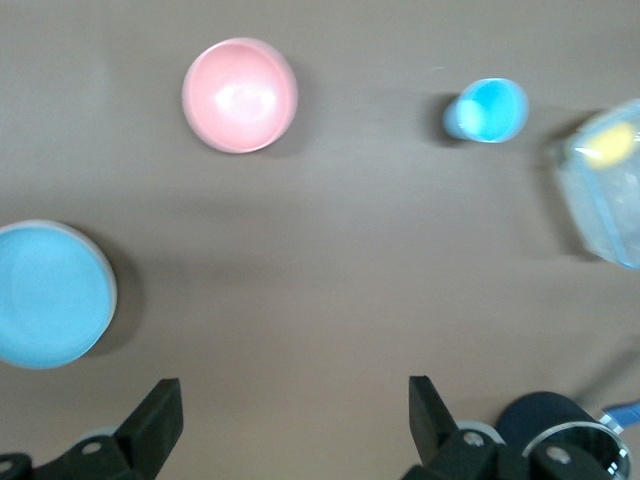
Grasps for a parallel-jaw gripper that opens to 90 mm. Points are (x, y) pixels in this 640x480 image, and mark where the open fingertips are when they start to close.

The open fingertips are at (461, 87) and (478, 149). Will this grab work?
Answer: Yes

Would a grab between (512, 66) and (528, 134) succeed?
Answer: No

